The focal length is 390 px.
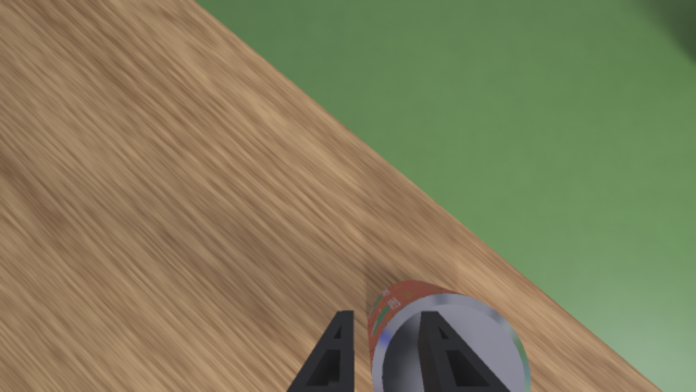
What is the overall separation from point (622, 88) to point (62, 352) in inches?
51.32

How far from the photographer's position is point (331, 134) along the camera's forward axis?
0.304m

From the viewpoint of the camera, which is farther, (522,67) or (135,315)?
(522,67)

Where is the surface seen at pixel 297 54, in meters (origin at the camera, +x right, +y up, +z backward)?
(-0.145, 0.407, -1.109)

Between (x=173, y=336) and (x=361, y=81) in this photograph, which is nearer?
(x=173, y=336)

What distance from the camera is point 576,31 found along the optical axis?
3.581 feet

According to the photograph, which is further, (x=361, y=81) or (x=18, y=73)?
(x=361, y=81)

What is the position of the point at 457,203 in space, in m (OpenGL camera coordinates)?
(0.292, -0.019, -1.024)

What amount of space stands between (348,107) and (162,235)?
0.841 meters

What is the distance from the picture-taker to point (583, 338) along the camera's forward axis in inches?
10.75

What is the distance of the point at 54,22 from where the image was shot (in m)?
0.328

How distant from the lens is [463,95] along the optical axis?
107.2cm

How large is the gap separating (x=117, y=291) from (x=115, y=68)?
180 mm

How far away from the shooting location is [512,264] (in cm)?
99.3

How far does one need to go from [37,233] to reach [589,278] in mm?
1106

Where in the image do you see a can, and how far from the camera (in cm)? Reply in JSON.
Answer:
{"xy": [461, 313], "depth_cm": 16.2}

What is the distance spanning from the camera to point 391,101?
3.529ft

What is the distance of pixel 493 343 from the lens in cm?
15.9
